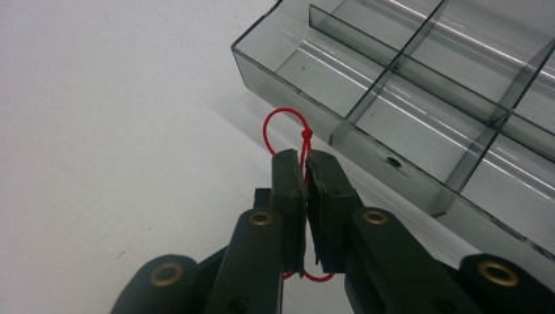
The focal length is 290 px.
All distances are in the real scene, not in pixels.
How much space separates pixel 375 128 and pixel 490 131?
5.6 centimetres

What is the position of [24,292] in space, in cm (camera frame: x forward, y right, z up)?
(14.7, -13.1, -7.0)

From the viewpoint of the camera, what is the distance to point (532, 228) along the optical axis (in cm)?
13.5

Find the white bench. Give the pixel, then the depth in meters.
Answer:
(97, 131), 0.178 meters

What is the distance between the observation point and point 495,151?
5.81 inches

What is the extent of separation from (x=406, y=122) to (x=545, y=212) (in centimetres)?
7.7

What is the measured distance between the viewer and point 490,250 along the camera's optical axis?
126mm

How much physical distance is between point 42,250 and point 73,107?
90mm

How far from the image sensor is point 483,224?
105 mm

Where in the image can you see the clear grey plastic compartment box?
[340,134]

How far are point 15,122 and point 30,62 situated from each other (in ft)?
0.161

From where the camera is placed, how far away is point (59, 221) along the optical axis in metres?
0.159

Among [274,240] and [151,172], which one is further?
[151,172]

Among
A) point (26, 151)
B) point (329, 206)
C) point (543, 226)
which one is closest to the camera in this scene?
point (329, 206)

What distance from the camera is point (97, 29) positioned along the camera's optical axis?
20.9 cm

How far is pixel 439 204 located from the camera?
0.120m

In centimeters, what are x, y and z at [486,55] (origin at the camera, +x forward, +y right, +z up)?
(17.1, 12.7, 6.1)

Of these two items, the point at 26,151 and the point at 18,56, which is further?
the point at 18,56

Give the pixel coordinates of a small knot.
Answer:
(306, 134)

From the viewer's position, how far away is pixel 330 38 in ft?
0.593
